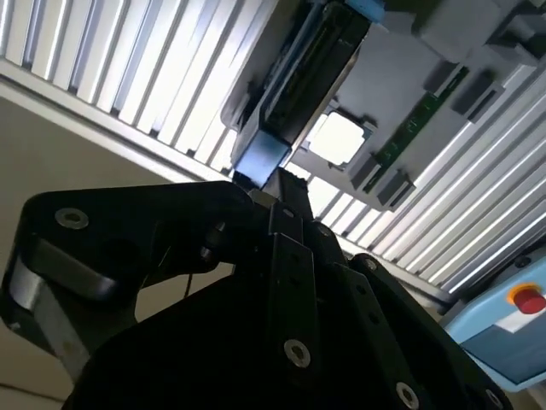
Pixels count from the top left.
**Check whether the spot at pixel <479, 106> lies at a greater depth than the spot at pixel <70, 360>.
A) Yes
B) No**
A)

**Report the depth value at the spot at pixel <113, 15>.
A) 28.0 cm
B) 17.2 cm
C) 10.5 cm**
A)

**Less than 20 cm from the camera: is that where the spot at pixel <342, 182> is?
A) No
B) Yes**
A)

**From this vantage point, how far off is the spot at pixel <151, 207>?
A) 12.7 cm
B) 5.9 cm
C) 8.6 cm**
C)

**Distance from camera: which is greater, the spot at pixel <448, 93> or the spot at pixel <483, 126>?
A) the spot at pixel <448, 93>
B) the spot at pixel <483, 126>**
B)

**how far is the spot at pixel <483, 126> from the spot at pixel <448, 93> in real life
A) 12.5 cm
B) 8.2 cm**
B)

